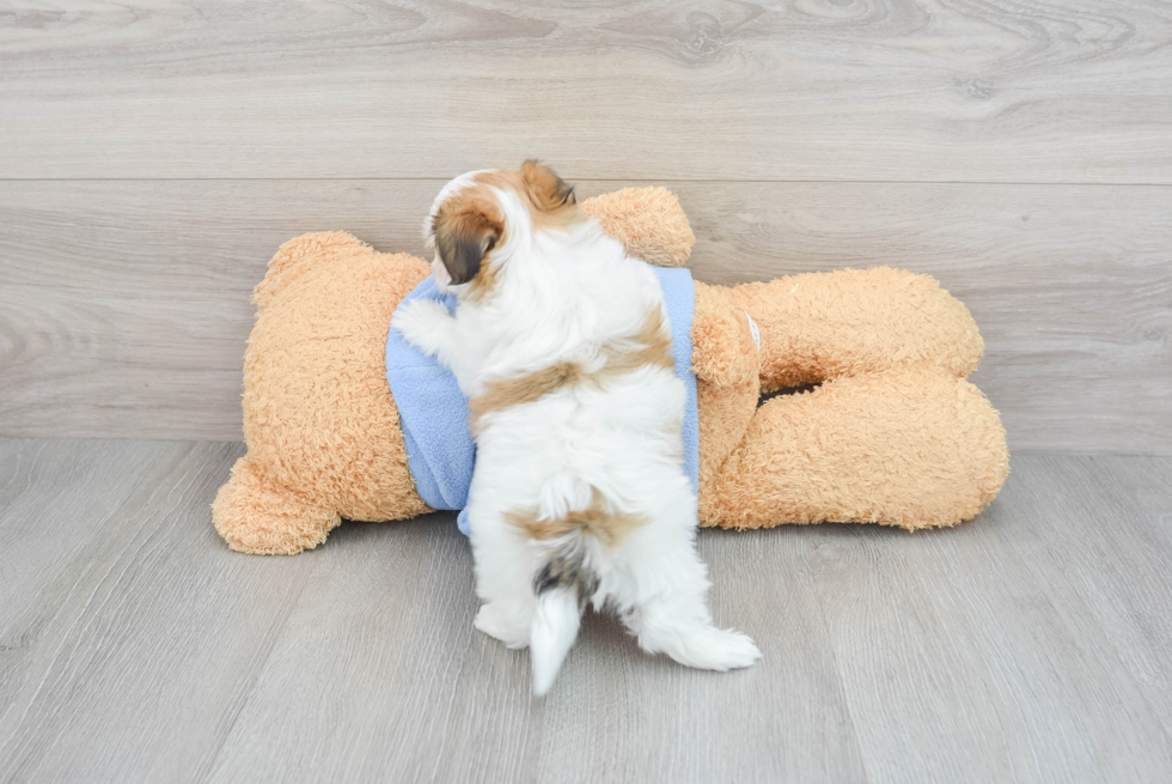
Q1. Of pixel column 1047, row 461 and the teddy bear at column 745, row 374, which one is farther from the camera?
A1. Pixel column 1047, row 461.

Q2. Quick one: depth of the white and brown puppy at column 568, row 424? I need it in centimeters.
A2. Approximately 52.7cm.

